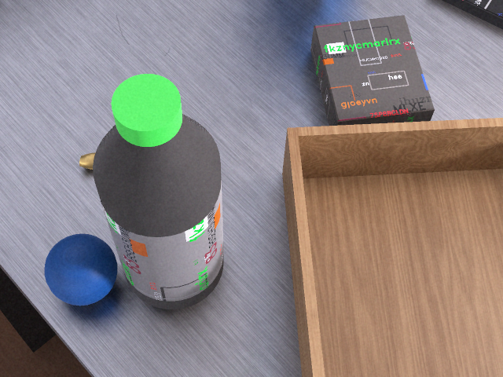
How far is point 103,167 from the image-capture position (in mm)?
380

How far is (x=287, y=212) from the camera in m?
0.513

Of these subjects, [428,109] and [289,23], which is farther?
[289,23]

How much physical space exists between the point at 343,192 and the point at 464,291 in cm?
9.9

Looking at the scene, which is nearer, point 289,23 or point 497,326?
point 497,326

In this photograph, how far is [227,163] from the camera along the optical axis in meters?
0.539

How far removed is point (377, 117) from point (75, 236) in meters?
0.208

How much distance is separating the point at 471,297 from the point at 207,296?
0.535ft

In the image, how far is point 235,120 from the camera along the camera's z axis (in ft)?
1.822

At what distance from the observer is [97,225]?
51.6 cm

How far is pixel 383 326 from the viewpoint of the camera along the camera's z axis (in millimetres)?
484

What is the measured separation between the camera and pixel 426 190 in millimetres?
529

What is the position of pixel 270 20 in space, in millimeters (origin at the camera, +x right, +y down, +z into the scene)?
(14, -126, 598)

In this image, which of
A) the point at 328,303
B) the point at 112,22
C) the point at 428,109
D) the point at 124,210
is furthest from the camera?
the point at 112,22

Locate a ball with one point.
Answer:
[81, 269]

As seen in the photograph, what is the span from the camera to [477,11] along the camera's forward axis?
0.598 m

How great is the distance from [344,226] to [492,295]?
0.330 feet

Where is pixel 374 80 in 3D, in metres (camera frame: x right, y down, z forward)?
(0.083, -0.073, 0.538)
